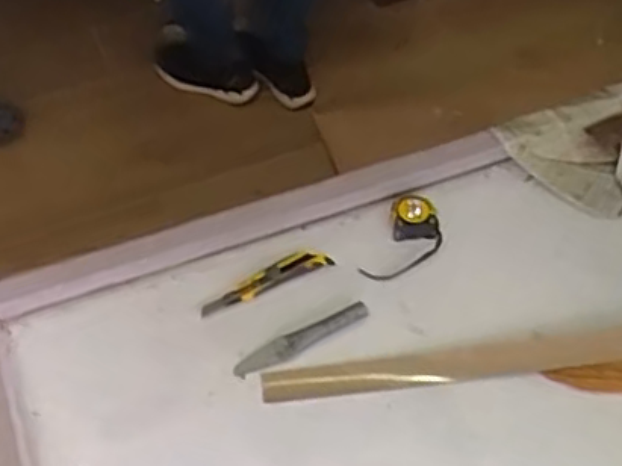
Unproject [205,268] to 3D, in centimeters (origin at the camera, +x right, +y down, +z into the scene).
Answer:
(-15.7, 5.3, 124.6)

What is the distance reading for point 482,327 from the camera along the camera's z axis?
1.234 metres

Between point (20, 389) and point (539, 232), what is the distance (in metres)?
0.793

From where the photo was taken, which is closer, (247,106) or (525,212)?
(525,212)

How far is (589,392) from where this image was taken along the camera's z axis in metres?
1.136

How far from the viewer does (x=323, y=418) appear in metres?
1.117

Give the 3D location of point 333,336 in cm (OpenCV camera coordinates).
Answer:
(3.1, 14.6, 119.1)

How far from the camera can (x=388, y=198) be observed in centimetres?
131.9

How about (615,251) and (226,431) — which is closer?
(226,431)

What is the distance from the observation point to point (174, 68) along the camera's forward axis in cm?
200.6

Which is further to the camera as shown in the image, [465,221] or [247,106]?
[247,106]

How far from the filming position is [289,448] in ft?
3.579

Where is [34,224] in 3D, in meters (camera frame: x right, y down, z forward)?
(-0.604, -0.018, 1.832)

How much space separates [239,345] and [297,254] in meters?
0.163

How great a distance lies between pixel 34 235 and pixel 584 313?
1144 mm

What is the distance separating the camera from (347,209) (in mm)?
1306

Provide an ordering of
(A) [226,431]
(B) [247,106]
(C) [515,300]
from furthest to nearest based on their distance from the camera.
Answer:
(B) [247,106] > (C) [515,300] > (A) [226,431]

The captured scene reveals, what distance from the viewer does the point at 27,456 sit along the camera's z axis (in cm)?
107.2

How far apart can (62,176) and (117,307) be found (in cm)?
80.3

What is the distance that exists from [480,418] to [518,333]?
5.55 inches

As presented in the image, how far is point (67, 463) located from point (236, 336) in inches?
11.21

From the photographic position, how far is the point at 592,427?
1.101m

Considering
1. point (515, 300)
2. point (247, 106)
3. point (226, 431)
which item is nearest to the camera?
point (226, 431)
